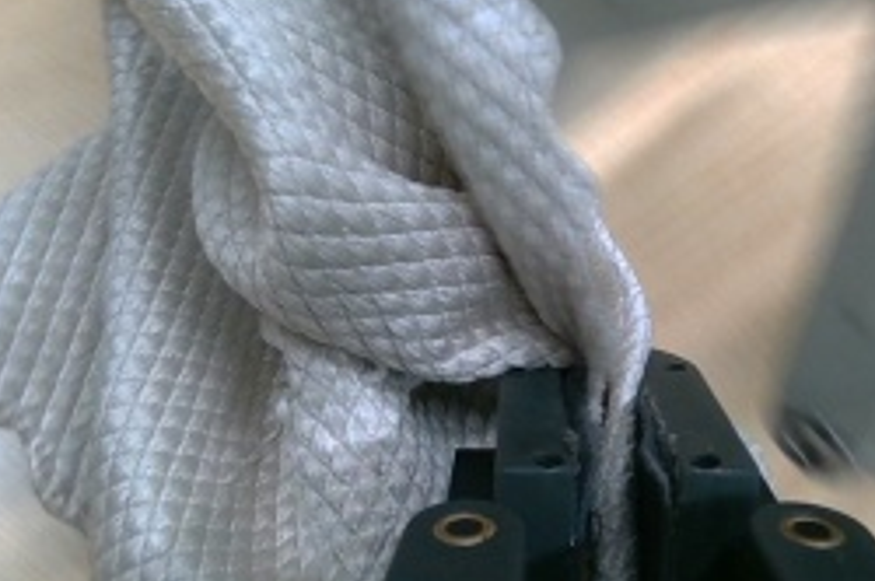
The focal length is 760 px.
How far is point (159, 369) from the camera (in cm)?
9.0
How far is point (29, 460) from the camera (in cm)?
8.5
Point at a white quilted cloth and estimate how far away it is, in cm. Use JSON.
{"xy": [225, 309], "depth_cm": 9.7}
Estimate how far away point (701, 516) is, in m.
0.075
